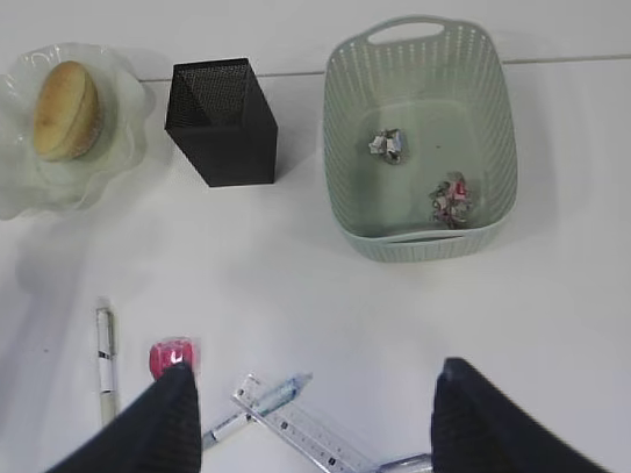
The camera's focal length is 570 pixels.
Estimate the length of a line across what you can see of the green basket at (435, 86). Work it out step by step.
Real span ≈ 16.0 cm
Edges: (324, 146), (513, 130)
Apparent span = √((513 − 324)² + (146 − 130)²) = 190 px
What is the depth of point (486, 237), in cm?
45.1
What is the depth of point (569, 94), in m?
0.56
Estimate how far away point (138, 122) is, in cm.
63.5
